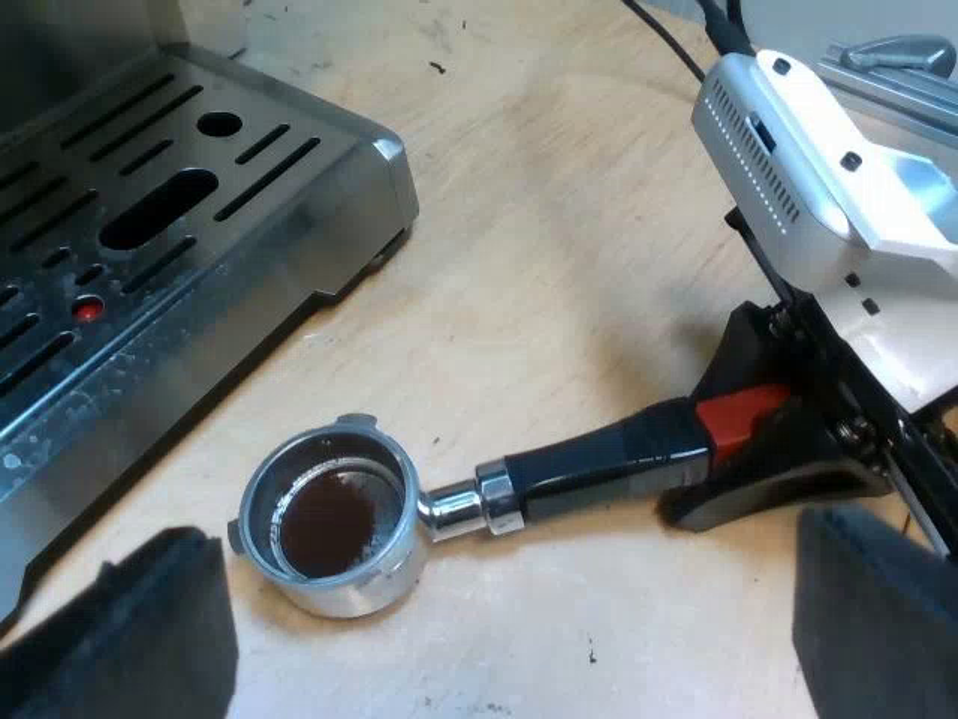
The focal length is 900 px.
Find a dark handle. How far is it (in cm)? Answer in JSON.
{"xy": [656, 450], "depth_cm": 31.1}
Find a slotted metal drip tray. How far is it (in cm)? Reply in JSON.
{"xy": [207, 198], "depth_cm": 36.1}
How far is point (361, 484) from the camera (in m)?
0.32
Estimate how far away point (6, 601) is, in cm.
28.2
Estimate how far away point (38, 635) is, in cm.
8.9
